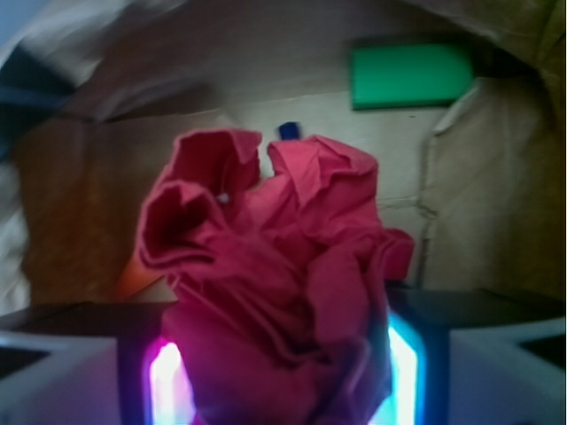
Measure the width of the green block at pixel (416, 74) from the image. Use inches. 1.2 in wide.
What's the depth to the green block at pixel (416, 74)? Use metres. About 0.142 m.
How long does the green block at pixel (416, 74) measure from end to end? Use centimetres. About 6.2 cm.
